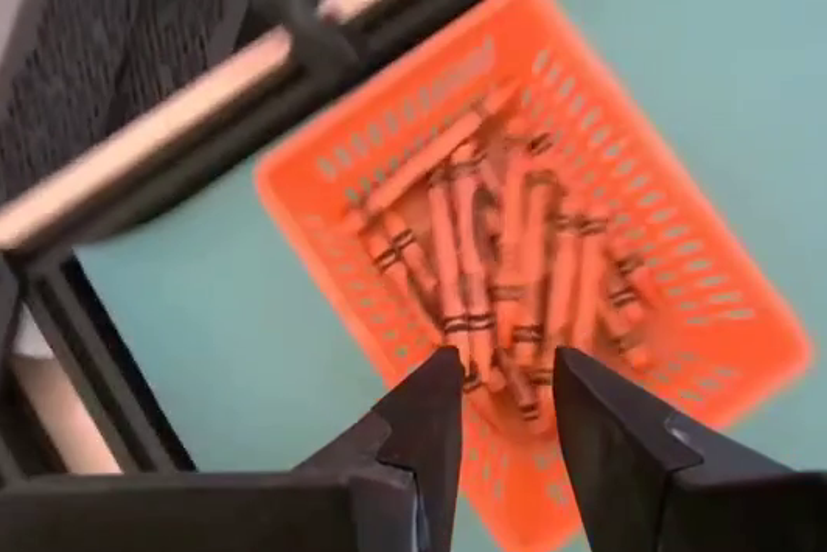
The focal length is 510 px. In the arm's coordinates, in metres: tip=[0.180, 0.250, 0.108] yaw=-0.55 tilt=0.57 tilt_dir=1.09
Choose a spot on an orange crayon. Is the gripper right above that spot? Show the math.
Orange crayon: at (462, 170)
Going straight down, the gripper lands at: (500, 384)
Offset right in the picture: about -0.014 m
Offset up in the picture: about 0.084 m
Picture right, in the arm's axes = (cos(yaw), sin(yaw)) = (cos(-0.55), sin(-0.55)) = (0.853, -0.523)
Picture up, in the arm's axes = (-sin(yaw), cos(yaw)) = (0.523, 0.853)
Move = offset right * picture right + offset up * picture up = -0.014 * (0.853, -0.523) + 0.084 * (0.523, 0.853) = (0.032, 0.079) m
Goal = tip + move = (0.180, 0.250) + (0.032, 0.079) = (0.212, 0.329) m
Length of the move = sqrt(0.032^2 + 0.079^2) = 0.085 m
Lined up (within 0.02 m)? 0.085 >= 0.02, so no
